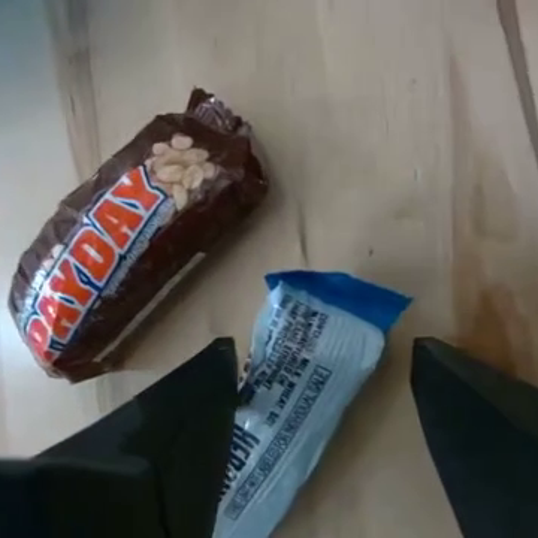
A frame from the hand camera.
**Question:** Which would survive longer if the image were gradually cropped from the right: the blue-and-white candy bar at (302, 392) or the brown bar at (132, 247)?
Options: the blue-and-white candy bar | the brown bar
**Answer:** the brown bar

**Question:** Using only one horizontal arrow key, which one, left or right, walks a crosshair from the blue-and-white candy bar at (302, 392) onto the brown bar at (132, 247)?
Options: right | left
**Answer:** left

